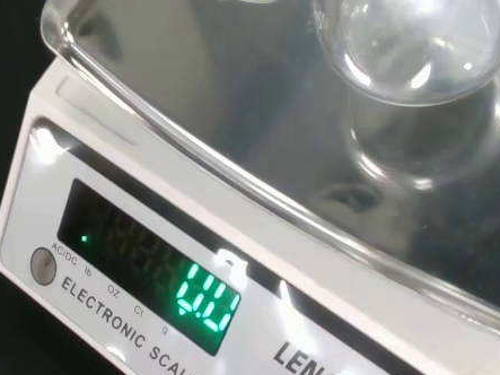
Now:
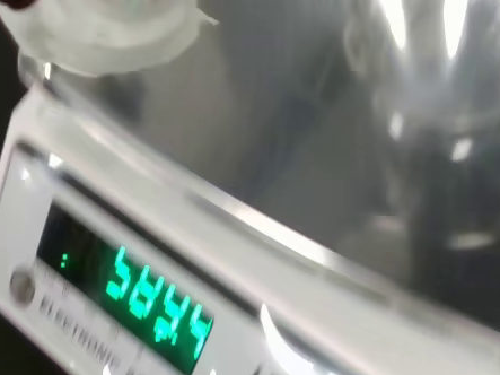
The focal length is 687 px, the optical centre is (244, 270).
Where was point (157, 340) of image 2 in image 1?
[182, 318]
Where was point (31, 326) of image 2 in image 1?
[53, 305]
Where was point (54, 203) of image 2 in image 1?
[76, 183]
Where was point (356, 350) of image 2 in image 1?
[380, 327]
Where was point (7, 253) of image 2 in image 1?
[27, 234]
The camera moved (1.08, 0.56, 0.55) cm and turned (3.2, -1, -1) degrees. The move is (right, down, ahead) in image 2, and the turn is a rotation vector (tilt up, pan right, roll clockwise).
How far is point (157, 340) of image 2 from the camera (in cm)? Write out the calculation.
Match in image 1: (182, 318)
Lens distortion: small
Without the rotation = (182, 318) rotated by (-3.2, 1, 1) degrees = (193, 356)
Parallax in x = 193 - 157 = 36 px
Pixels from centre = 193 - 244 = -51 px
Depth = (focal length · move right - pixels from centre · move ahead) / parallax = (687 · 1.08 - (-51) · 0.55) / 36 = (741.96 - (-28.05)) / 36 = 770.01 / 36 = 21.4 cm
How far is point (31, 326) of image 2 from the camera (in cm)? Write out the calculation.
Match in image 1: (53, 305)
Lens distortion: small
Without the rotation = (53, 305) rotated by (-3.2, 1, 1) degrees = (64, 340)
Parallax in x = 64 - 31 = 33 px
Pixels from centre = 64 - 244 = -180 px
Depth = (focal length · move right - pixels from centre · move ahead) / parallax = (687 · 1.08 - (-180) · 0.55) / 33 = (741.96 - (-99)) / 33 = 840.96 / 33 = 25.5 cm
